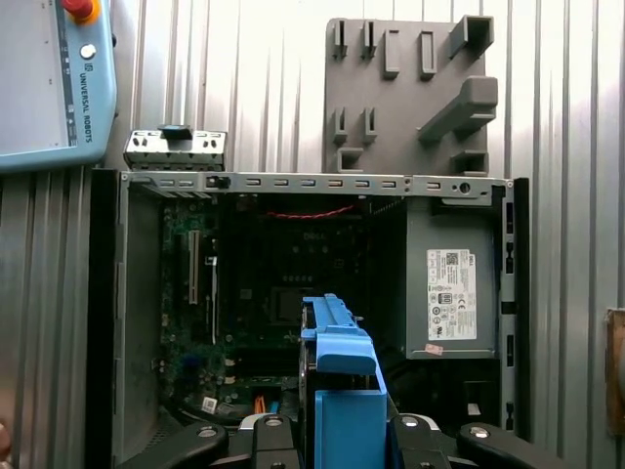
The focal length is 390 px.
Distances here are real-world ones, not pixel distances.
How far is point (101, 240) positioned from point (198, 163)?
4.19 inches

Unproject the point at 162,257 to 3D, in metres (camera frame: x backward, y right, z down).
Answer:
(-0.455, -0.177, 0.021)

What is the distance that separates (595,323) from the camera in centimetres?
50.5

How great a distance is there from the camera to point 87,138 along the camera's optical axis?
431 millimetres

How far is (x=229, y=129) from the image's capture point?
0.48m

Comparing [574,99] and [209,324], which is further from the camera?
[574,99]

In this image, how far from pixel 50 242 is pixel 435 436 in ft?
1.66

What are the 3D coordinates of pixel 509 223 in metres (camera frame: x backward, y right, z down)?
(-0.326, 0.167, -0.014)

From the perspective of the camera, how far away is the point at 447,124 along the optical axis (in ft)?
1.41

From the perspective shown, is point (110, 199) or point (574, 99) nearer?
point (110, 199)

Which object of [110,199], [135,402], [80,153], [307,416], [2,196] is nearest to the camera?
[307,416]

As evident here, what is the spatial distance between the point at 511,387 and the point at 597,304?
282mm

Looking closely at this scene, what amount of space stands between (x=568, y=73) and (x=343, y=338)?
575 mm

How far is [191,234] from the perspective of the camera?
17.68 inches

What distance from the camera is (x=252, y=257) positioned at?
0.46 m

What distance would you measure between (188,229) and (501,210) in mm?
334

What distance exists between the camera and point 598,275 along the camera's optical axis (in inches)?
19.97

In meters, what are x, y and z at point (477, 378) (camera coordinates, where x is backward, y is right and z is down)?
(-0.331, 0.142, 0.120)

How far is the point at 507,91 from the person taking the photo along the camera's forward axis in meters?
0.51

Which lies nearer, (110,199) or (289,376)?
(110,199)

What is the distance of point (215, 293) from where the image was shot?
388 mm

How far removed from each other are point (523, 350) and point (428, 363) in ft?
0.56

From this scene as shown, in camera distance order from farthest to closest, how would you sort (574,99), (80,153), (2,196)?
(574,99), (2,196), (80,153)
